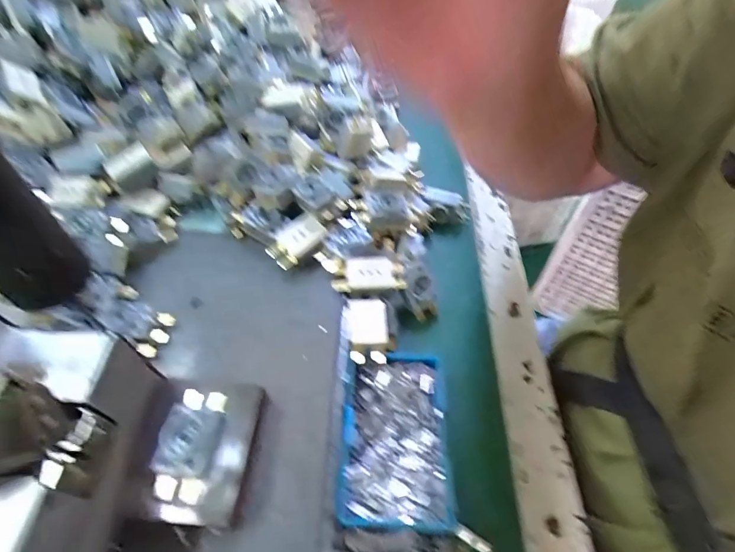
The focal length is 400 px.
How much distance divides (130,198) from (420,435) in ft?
1.05

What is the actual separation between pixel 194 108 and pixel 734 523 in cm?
49.8

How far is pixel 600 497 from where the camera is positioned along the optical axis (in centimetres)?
28.3

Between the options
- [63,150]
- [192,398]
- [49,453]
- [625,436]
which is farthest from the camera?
[63,150]

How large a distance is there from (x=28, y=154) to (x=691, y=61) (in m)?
0.50

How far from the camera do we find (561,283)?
1.08 metres

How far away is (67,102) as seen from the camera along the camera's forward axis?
0.40 metres

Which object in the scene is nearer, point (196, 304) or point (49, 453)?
point (49, 453)

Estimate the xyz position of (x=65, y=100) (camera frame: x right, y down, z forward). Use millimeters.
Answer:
(-302, -175, 405)

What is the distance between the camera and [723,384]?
0.22 m

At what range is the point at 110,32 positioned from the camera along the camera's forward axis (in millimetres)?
449

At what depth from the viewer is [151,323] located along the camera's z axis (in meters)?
0.30

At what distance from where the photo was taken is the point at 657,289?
0.29 m

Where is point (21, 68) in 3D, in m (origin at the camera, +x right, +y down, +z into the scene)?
(-0.336, -0.202, 0.393)

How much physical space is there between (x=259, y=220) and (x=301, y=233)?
0.135 feet

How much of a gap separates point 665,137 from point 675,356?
0.14 m

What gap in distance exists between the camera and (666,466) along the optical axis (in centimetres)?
26.4

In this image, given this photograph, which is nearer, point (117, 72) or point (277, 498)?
point (277, 498)

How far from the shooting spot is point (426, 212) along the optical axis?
0.41 m

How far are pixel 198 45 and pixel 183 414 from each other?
0.41 m

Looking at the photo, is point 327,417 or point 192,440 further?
point 327,417

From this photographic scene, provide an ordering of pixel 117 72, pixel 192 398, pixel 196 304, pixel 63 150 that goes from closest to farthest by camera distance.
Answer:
pixel 192 398, pixel 196 304, pixel 63 150, pixel 117 72

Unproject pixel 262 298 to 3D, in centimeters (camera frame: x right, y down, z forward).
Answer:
(-8.7, 1.8, 33.3)
